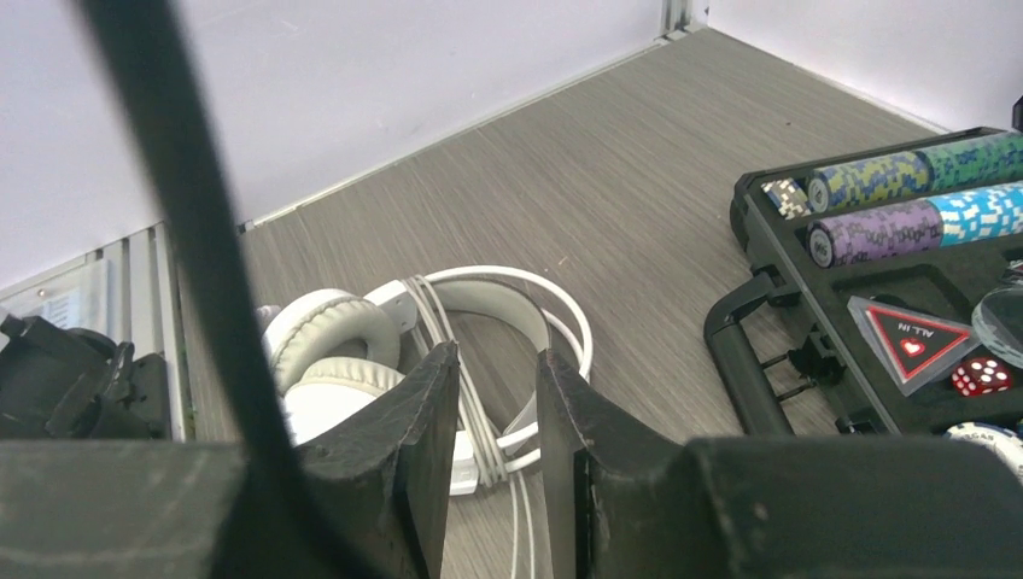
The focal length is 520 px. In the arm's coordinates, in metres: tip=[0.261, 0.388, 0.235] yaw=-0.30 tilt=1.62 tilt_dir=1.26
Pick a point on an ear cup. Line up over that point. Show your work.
Ear cup: pixel (346, 319)
Where the gripper would land: (553, 574)
Gap right in the picture ~ -0.119 m
Gap up in the picture ~ 0.134 m
Picture right, in the arm's axes = (cos(yaw), sin(yaw)) = (cos(-0.30), sin(-0.30)) = (0.955, -0.296)
Picture up, in the arm's axes = (-sin(yaw), cos(yaw)) = (0.296, 0.955)
Move = gap right * picture right + gap up * picture up = -0.119 * (0.955, -0.296) + 0.134 * (0.296, 0.955) = (-0.074, 0.163) m
Target = tip + move = (0.261, 0.388) + (-0.074, 0.163) = (0.187, 0.551) m
Length of the move = sqrt((-0.074)**2 + 0.163**2) = 0.179 m
Lined up before moving (within 0.02 m)? 0.179 >= 0.02, so no
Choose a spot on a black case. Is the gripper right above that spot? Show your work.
Black case: pixel (942, 280)
Where the gripper would land: (553, 574)
Gap right in the picture ~ 0.264 m
Gap up in the picture ~ 0.142 m
Picture right, in the arm's axes = (cos(yaw), sin(yaw)) = (cos(-0.30), sin(-0.30)) = (0.955, -0.296)
Picture up, in the arm's axes = (-sin(yaw), cos(yaw)) = (0.296, 0.955)
Move = gap right * picture right + gap up * picture up = 0.264 * (0.955, -0.296) + 0.142 * (0.296, 0.955) = (0.294, 0.057) m
Target = tip + move = (0.261, 0.388) + (0.294, 0.057) = (0.555, 0.445) m
Length of the move = sqrt(0.294**2 + 0.057**2) = 0.299 m
Lined up (within 0.02 m)? 0.299 >= 0.02, so no
